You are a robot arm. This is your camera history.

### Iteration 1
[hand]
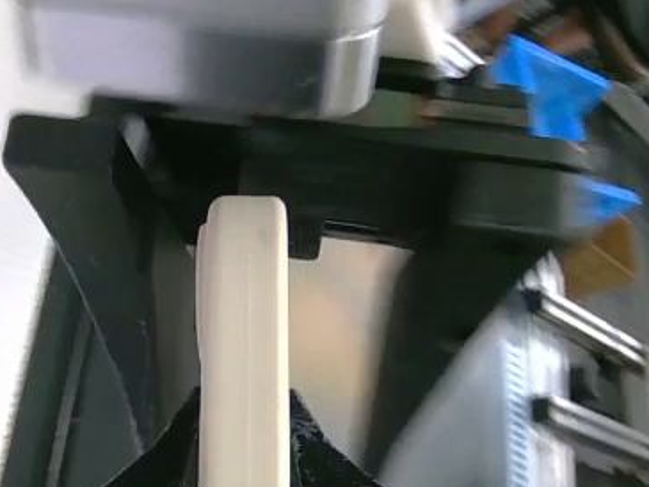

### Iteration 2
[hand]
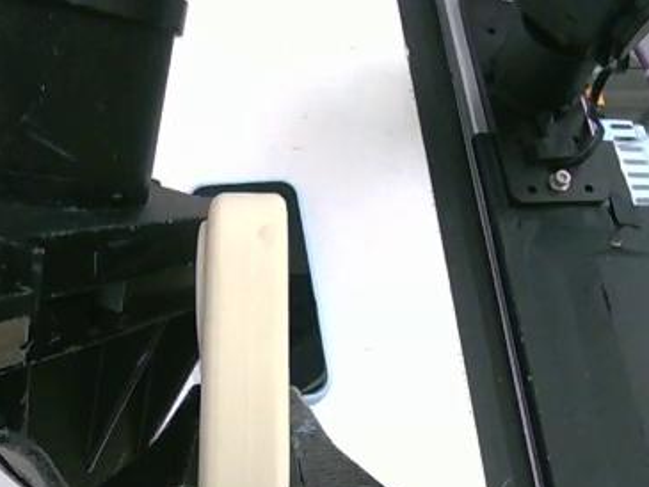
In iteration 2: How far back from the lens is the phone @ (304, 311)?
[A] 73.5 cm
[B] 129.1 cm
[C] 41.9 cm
[C]
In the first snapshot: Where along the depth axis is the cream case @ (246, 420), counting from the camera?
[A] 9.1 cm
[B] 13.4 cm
[A]
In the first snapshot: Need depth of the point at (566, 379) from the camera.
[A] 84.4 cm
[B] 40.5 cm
[A]
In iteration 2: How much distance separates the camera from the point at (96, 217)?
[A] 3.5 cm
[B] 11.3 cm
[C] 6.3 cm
[B]
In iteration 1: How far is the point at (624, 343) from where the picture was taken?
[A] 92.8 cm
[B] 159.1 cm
[A]
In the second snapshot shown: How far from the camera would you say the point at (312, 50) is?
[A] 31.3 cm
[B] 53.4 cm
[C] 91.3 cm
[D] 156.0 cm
[B]
